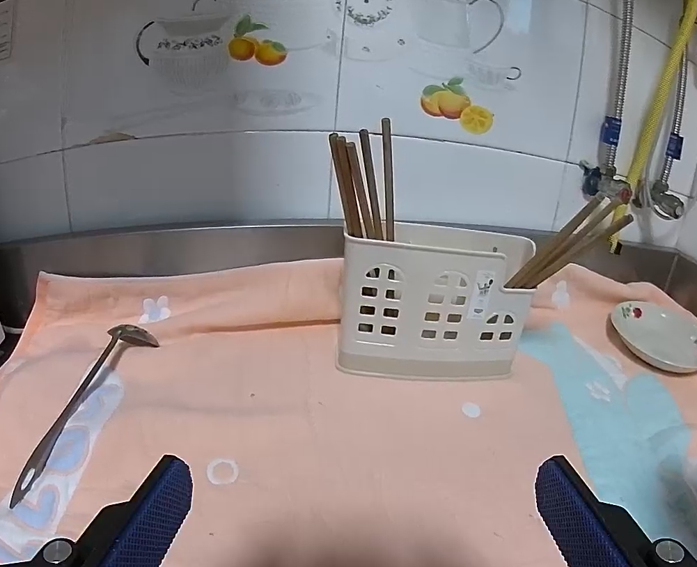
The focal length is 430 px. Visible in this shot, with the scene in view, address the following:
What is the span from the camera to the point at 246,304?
485 mm

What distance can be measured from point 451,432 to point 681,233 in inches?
25.52

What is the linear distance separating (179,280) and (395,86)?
0.340m

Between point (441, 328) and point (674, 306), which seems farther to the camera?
point (674, 306)

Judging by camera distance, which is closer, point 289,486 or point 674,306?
point 289,486

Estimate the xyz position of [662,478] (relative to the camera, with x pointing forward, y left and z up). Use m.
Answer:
(0.292, -0.297, -0.173)

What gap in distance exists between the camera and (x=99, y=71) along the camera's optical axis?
0.388 meters

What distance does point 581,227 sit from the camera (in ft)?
1.235

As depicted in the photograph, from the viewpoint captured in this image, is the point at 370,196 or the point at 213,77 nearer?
the point at 370,196

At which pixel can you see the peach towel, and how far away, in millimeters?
[360, 446], 335 millimeters

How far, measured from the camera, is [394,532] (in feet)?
0.847

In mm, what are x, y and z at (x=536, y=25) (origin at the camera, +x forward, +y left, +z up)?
(451, -238, 349)

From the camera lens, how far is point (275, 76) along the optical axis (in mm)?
439

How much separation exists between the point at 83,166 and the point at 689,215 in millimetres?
958

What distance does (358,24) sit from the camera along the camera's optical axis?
428 mm

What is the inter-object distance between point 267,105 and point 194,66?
0.321ft

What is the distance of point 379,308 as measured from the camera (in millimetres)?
401

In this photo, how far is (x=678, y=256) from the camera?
620 millimetres
